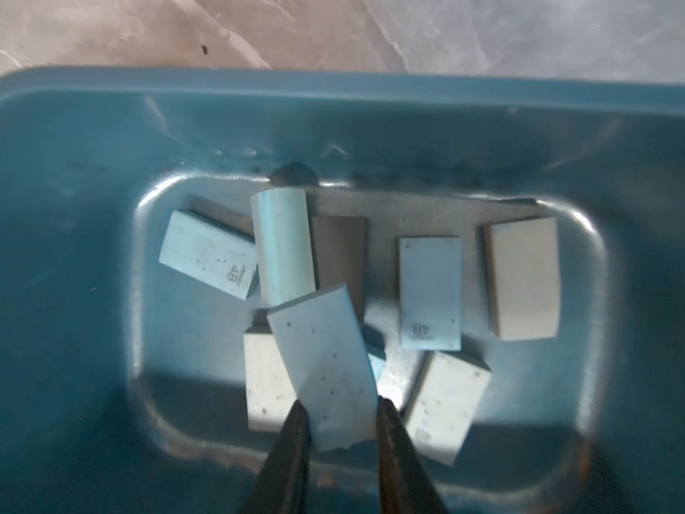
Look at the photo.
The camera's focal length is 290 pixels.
Check: the spot at (79, 129) nearer than 60 millimeters to camera? Answer: No.
What is the distance between the camera and the spot at (150, 244)? In millimeters, please. Number only. Answer: 141
Along the viewing direction, how far away is the spot at (306, 341)? In millimeters, please. Number only. Answer: 85
